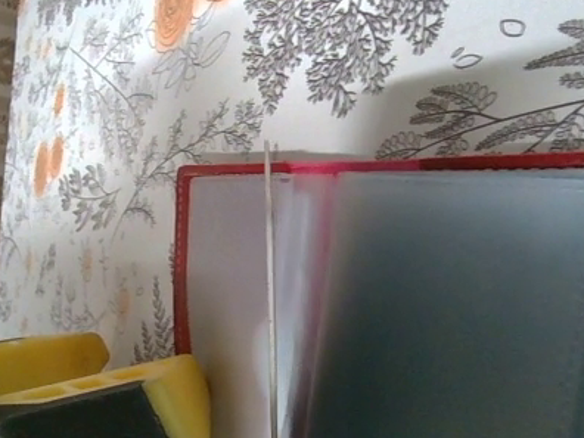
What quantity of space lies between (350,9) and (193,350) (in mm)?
107

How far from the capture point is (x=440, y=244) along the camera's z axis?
97 mm

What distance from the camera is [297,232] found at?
13.3 centimetres

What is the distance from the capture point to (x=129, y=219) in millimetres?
256

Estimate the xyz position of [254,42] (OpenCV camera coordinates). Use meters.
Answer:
(-0.012, -0.055, 0.184)

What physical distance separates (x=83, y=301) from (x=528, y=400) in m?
0.262

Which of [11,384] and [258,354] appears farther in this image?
[11,384]

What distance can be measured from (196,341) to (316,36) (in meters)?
0.095

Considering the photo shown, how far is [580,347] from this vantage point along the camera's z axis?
7.6cm

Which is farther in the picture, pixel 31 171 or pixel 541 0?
pixel 31 171

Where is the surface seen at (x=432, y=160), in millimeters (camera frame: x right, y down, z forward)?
(29, -12, 120)

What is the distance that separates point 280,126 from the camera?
16.7cm

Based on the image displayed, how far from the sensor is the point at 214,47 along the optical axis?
0.206 m

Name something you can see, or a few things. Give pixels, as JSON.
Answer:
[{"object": "thin card", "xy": [270, 301]}]

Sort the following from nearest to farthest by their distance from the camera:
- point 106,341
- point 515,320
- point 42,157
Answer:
point 515,320, point 106,341, point 42,157

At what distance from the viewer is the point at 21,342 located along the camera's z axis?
23.4 centimetres

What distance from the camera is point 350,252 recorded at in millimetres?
115
